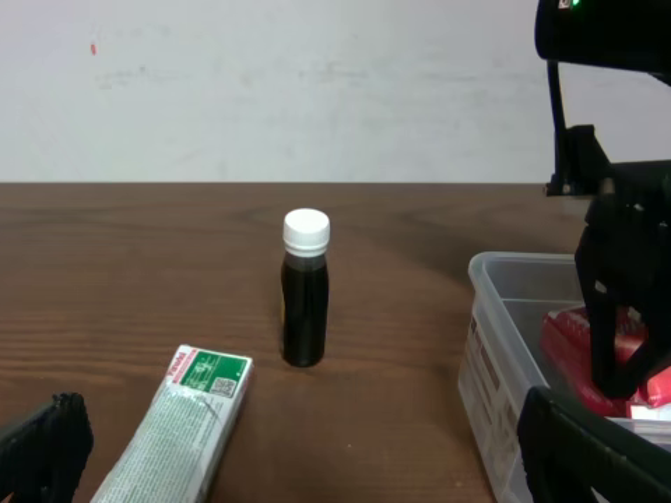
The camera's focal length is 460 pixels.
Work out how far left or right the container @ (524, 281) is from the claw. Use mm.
Taken left-right from the claw, the container @ (524, 281) is located 145 millimetres to the right.

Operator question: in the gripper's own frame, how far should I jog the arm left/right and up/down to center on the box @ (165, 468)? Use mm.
Aligning the claw with the box @ (165, 468) in gripper coordinates takes 66 millimetres to the left and 130 millimetres down.

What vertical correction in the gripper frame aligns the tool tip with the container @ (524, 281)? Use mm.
The up/down offset of the container @ (524, 281) from the tool axis, in the end effector's frame, is 69 millimetres down.

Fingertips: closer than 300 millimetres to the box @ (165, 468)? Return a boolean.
true

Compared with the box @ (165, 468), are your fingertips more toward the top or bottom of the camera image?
The fingertips are closer to the top edge than the box @ (165, 468).

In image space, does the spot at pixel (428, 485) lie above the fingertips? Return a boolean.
False.

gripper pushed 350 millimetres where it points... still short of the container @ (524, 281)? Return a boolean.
false

